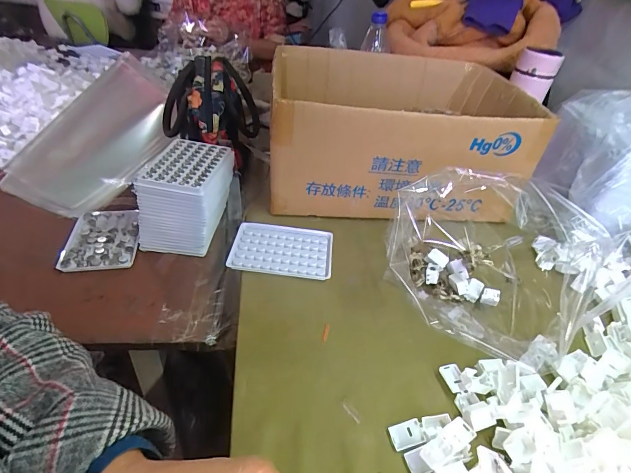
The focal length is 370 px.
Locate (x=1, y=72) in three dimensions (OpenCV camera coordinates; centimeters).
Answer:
(-64.3, -33.6, 76.1)

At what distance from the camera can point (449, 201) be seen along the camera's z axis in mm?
554

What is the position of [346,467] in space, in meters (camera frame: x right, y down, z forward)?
(0.025, 0.187, 0.303)

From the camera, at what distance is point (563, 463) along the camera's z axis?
29.2 cm

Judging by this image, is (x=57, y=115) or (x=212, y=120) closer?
(x=212, y=120)

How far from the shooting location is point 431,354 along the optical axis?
393mm

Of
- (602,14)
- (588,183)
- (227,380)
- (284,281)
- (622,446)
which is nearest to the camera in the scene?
(622,446)

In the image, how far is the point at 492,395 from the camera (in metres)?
0.35

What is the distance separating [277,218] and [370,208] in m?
0.14

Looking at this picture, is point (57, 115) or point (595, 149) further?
point (57, 115)

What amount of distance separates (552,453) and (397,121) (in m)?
0.36

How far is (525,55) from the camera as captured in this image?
1.936 ft

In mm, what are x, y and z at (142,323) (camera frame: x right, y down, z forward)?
(-202, 102, 437)

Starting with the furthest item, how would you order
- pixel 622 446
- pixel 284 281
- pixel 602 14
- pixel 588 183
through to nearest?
pixel 602 14 → pixel 588 183 → pixel 284 281 → pixel 622 446

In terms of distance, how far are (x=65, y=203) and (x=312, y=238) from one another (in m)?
0.40

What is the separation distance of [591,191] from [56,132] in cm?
87.1

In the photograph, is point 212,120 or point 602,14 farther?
point 602,14

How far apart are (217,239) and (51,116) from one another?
44.0 centimetres

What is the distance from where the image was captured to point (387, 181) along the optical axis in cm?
52.3

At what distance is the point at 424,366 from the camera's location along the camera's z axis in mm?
385

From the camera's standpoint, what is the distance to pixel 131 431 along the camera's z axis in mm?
243

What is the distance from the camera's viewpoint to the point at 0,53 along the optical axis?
1008mm

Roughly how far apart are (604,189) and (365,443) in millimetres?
445
